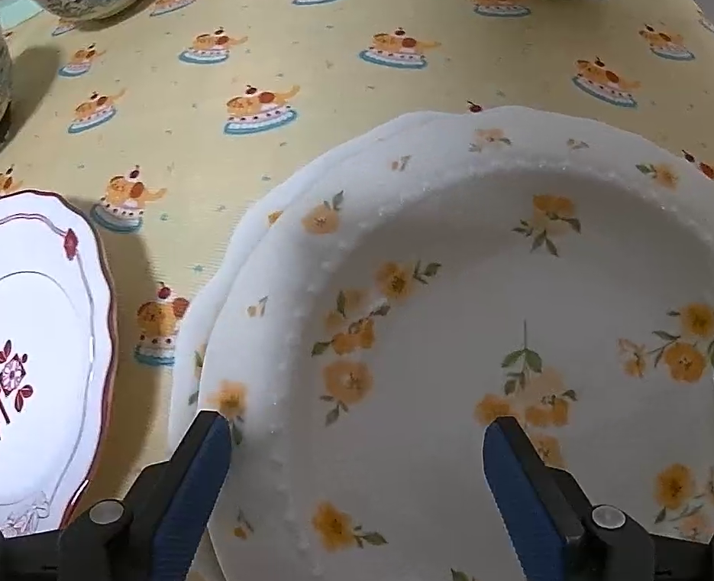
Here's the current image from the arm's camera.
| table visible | Yep |
